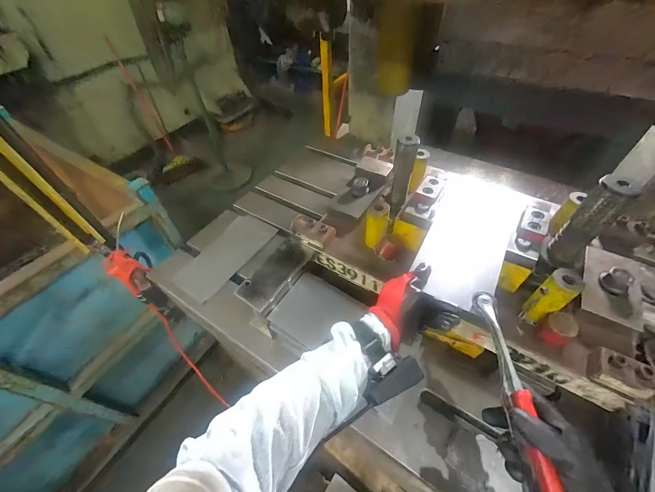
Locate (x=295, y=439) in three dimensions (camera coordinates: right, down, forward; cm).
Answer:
(-3.1, 18.9, 28.0)

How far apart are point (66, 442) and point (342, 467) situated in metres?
1.026

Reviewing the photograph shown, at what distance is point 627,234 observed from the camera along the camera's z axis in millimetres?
557

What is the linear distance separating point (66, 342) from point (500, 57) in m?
1.292

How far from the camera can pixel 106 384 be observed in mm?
1079

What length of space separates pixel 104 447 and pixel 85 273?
2.719 feet

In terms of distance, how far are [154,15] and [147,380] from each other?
6.727 feet

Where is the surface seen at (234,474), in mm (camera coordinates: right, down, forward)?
(-76, 187, 234)

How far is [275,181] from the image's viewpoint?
2.999ft

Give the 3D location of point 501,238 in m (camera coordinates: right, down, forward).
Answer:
(0.290, -0.012, 0.479)

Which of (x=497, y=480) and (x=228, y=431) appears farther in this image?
(x=497, y=480)

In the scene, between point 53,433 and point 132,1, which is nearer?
point 53,433

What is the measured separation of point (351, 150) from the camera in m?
1.040

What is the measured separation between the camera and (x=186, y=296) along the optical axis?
75.5 centimetres

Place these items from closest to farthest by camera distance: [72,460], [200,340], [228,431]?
[228,431], [72,460], [200,340]

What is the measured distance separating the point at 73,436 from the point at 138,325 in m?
0.474

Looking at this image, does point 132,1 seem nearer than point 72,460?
No

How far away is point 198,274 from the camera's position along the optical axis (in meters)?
0.767

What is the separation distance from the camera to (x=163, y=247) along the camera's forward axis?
102.8 cm

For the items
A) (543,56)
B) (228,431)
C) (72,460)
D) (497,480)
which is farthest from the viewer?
(72,460)

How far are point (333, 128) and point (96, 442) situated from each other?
1629 millimetres

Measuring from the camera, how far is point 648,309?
578 millimetres

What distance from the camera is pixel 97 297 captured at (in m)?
0.937
